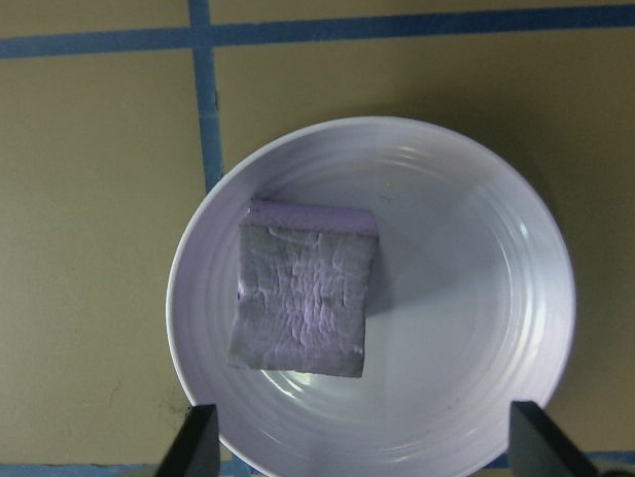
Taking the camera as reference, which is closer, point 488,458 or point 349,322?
point 349,322

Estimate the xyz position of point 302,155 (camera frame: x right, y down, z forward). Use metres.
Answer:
(-0.007, -0.039, 0.220)

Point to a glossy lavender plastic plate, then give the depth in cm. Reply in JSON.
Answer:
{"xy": [485, 334], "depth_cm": 25.1}

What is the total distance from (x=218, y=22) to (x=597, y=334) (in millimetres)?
252

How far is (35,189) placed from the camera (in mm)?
247

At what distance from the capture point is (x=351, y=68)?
0.747ft

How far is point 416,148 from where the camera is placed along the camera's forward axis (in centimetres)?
22.0

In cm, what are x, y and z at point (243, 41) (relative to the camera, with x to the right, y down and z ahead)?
(-3.5, -9.4, 22.8)

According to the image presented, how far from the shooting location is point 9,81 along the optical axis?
0.236 meters

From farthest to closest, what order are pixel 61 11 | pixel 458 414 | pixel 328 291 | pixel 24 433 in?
pixel 24 433
pixel 458 414
pixel 61 11
pixel 328 291

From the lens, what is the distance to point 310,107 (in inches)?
9.16

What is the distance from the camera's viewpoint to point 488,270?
0.243 m

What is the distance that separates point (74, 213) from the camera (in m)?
0.249

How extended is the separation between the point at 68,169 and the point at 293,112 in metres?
0.119

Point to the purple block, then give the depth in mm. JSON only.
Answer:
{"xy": [305, 300], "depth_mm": 198}

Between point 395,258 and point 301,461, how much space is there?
121 mm

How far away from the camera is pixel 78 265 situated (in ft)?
0.838

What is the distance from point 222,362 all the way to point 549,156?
0.196 m
